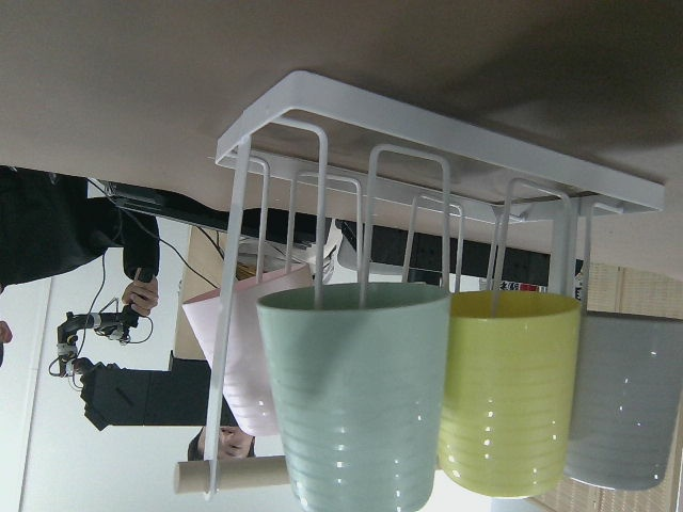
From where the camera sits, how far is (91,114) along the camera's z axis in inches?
10.74

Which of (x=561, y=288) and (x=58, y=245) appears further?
(x=58, y=245)

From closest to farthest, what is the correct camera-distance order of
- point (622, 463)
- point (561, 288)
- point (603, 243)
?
point (622, 463), point (561, 288), point (603, 243)

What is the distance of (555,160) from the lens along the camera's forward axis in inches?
9.45

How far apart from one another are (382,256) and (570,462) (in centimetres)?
41.9

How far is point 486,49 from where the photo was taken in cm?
15.2

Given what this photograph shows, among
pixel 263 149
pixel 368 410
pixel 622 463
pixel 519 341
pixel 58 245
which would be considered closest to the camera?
pixel 368 410

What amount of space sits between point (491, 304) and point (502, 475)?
0.279 ft

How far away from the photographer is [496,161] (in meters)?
0.223

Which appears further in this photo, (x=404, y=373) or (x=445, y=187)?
(x=445, y=187)

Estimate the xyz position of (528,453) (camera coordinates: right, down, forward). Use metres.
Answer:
(0.078, 0.082, 0.208)

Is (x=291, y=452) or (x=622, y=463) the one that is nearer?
(x=291, y=452)

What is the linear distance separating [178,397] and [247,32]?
3.555ft

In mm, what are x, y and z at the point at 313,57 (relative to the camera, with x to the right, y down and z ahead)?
(-10, -69, 170)

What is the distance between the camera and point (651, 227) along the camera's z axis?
1.371ft

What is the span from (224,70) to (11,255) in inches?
59.09

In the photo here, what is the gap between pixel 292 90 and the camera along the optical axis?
18.2 centimetres

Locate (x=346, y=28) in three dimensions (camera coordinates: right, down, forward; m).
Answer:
(0.001, -0.069, 0.149)

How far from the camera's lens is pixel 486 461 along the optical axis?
0.211m

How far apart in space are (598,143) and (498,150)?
0.046 metres

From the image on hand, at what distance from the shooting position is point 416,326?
0.169 metres

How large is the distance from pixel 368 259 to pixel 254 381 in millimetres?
95

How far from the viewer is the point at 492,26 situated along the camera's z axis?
0.138 metres
